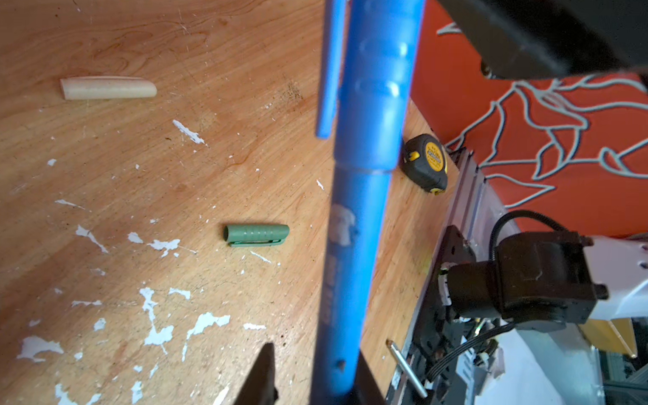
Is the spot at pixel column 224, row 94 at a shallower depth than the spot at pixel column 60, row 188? no
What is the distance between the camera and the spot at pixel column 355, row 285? Looks like 6 centimeters.
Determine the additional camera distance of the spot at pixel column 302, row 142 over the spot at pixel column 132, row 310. by 14 centimeters
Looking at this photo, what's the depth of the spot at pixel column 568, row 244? Looks like 30 centimeters.
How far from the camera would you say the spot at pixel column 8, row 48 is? Somewhere near 17 centimeters.
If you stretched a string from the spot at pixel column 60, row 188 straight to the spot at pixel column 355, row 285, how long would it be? Just about 20 centimeters.
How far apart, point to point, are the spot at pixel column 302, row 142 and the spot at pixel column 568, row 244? About 28 centimeters.
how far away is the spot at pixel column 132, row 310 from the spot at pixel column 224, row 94 Looks like 19 centimeters.
